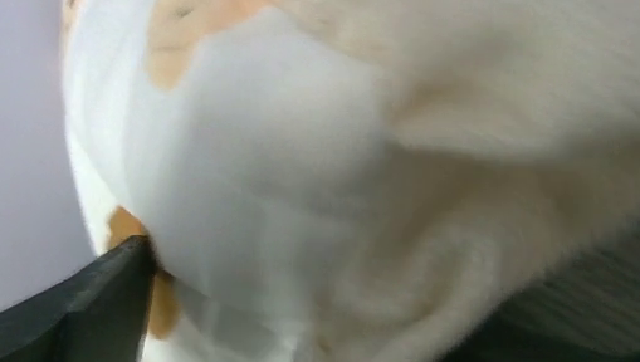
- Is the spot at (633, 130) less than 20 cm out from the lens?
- yep
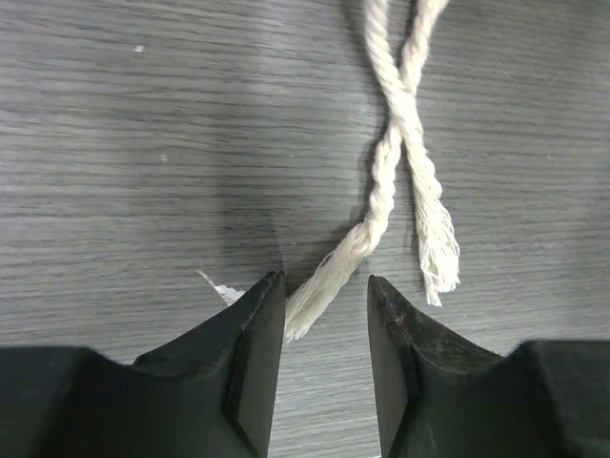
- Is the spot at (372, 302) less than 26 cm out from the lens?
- yep
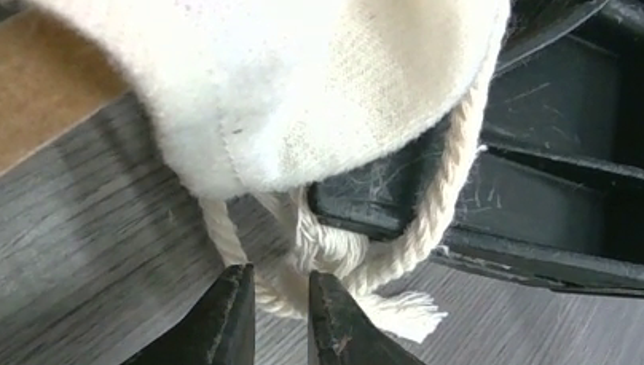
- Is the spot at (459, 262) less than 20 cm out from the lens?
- yep
